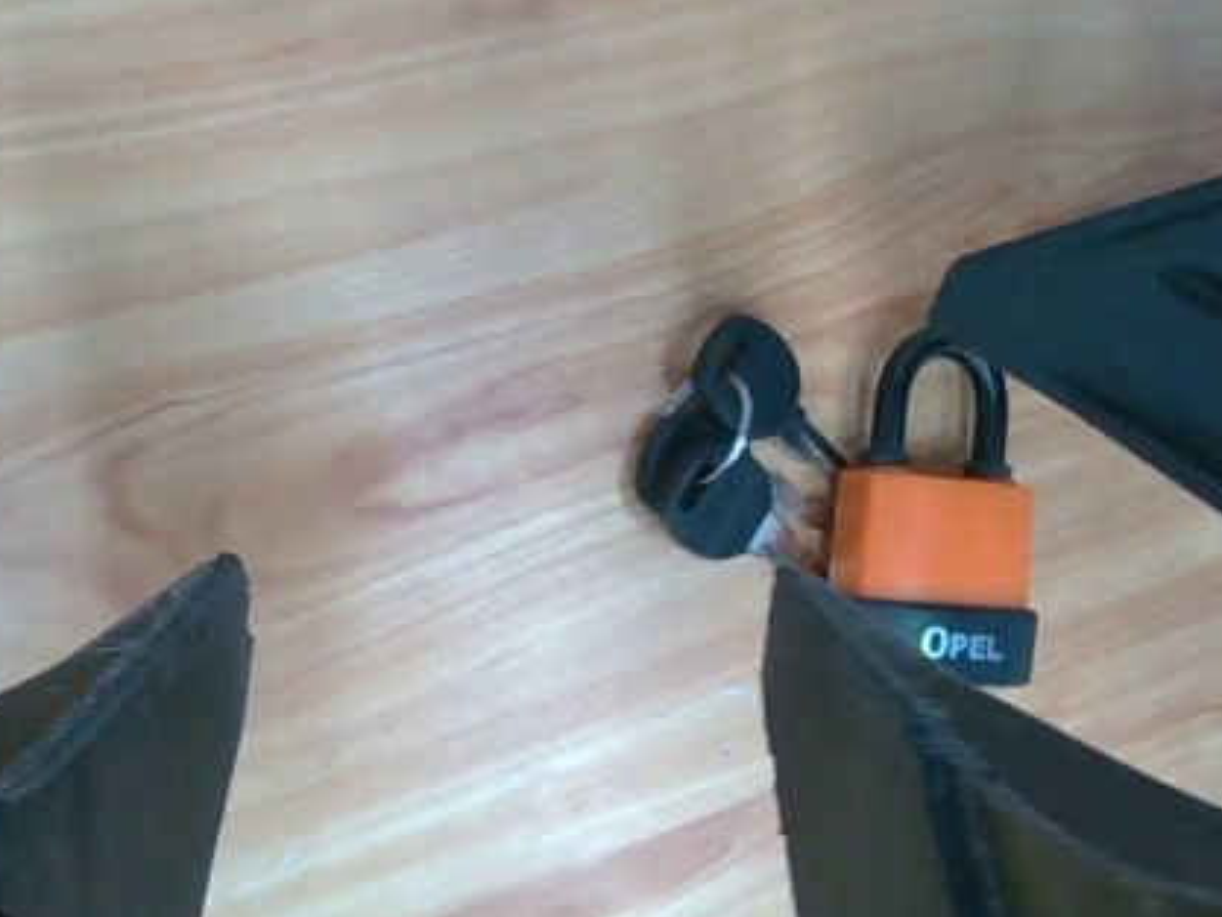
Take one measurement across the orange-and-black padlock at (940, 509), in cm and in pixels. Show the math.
Real size ≈ 4.2 cm
Opposite edges: (833, 509), (1030, 509)
Apparent size = 1030 − 833 = 197 px
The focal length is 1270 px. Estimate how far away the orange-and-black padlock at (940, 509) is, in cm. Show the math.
Distance from the camera = focal length × real size ÷ apparent size = 1270 × 4.2 ÷ 197 = 27.1 cm
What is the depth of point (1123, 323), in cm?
18.1
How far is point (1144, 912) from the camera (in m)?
0.061
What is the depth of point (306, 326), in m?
0.232
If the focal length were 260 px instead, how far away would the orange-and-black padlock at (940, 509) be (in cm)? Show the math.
Distance from the camera = focal length × real size ÷ apparent size = 260 × 4.2 ÷ 197 = 5.5 cm
